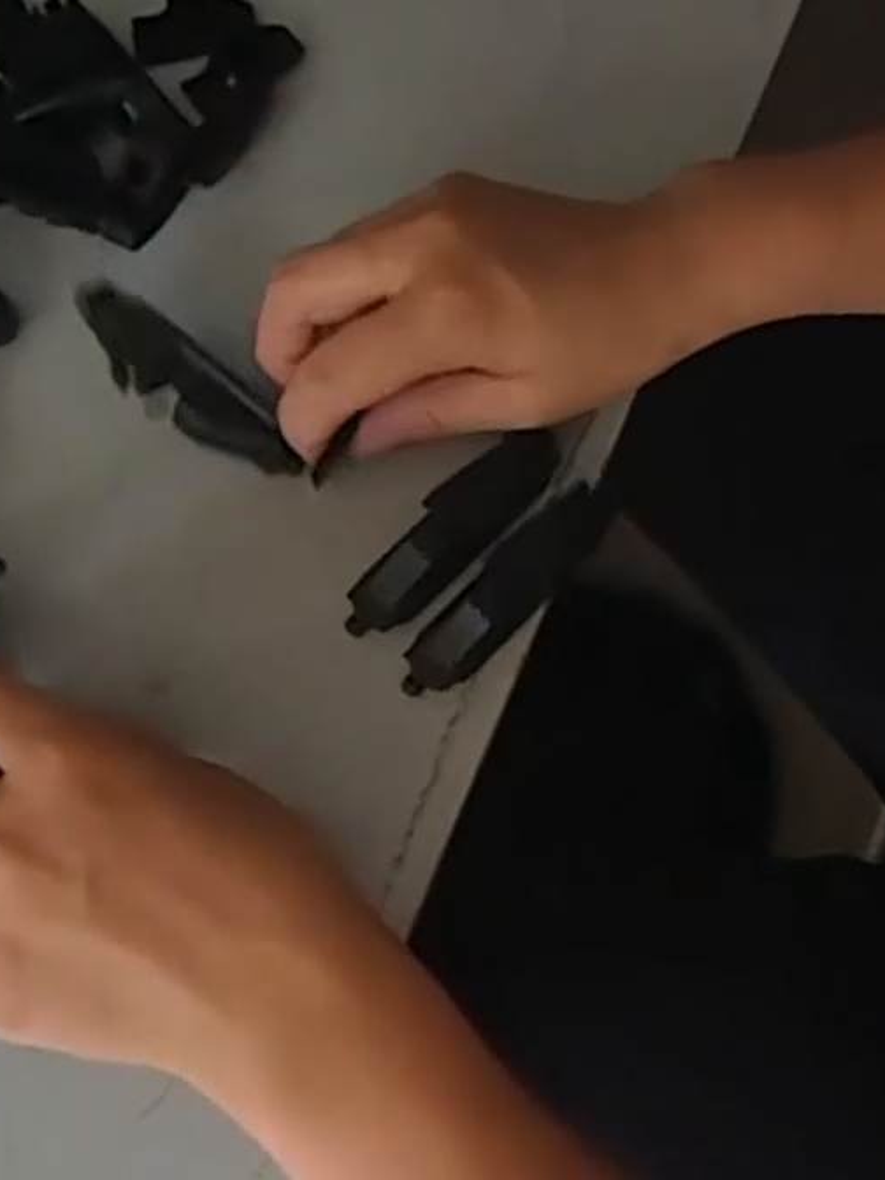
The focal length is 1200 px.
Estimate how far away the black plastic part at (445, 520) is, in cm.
35.4
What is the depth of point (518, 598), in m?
0.338
